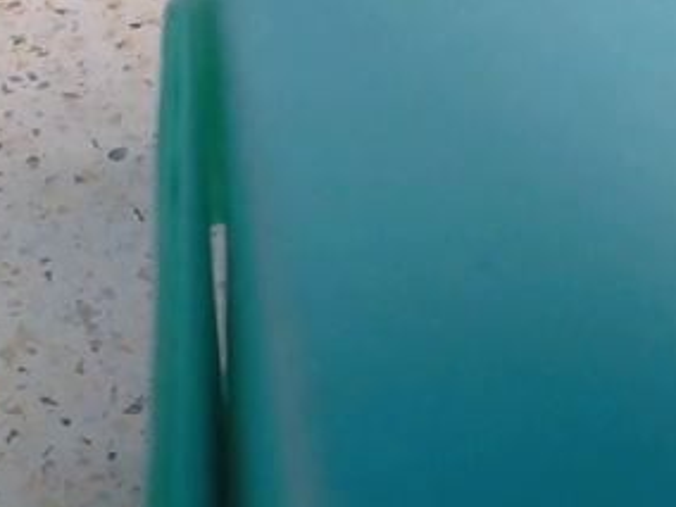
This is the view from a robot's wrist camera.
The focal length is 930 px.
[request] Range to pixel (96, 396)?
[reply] 141 mm
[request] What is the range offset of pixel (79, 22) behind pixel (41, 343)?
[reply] 42 mm
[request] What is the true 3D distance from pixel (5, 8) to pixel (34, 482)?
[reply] 104 mm
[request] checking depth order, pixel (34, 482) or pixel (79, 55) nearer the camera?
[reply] Pixel (34, 482)
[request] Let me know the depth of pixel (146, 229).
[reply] 160 mm
